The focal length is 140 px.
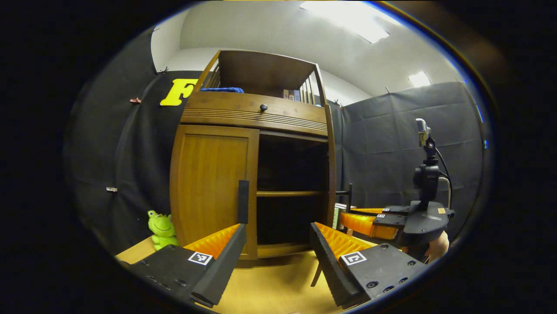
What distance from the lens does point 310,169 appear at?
682 mm

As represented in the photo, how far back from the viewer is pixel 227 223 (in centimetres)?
38.2

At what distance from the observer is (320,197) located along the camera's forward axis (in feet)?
1.894

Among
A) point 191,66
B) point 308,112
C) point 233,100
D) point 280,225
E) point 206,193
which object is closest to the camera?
point 206,193

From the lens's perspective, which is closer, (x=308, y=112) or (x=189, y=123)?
(x=189, y=123)

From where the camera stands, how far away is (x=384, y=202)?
2.770 ft

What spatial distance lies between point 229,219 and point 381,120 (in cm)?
143.4

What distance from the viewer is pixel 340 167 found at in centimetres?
128.9

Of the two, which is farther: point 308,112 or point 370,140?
point 370,140

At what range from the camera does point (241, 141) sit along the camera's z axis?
43.3 centimetres

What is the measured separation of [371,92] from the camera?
2079 millimetres

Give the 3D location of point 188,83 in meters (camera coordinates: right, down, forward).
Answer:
(-0.724, -0.708, 0.808)

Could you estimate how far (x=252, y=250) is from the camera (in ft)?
1.263

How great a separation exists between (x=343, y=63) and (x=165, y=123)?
266.0 cm

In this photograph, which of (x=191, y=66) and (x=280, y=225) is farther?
(x=191, y=66)

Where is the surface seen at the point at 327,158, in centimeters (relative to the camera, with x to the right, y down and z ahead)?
(21.3, -0.2, 55.9)

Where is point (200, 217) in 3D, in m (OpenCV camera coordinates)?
(-0.242, 0.211, 0.359)

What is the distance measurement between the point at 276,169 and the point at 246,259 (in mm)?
556

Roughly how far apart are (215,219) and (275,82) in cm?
98.4

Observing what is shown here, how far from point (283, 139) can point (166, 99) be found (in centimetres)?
99.2

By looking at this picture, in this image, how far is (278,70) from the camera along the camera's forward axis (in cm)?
74.3

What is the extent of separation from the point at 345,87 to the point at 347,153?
159.7 cm

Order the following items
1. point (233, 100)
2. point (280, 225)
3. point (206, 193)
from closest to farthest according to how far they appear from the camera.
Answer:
point (206, 193), point (233, 100), point (280, 225)
